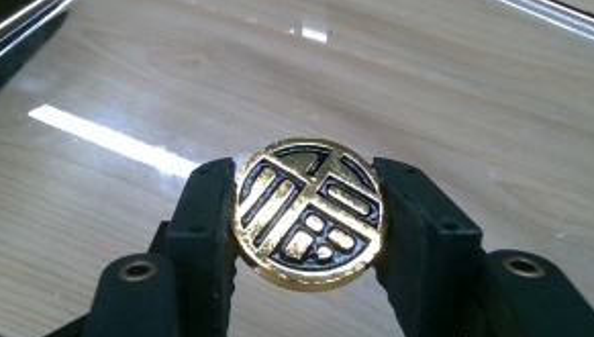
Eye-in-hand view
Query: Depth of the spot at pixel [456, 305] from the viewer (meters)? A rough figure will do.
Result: I'd say 0.08 meters.
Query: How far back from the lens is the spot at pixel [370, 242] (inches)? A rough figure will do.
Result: That's 3 inches.
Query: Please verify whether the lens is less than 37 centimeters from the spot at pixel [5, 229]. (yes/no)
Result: yes
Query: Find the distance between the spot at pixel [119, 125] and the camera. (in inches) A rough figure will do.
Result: Somewhere near 8 inches.
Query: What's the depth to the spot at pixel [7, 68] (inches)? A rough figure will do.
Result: Roughly 8 inches.
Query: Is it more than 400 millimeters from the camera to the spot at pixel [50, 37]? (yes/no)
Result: no
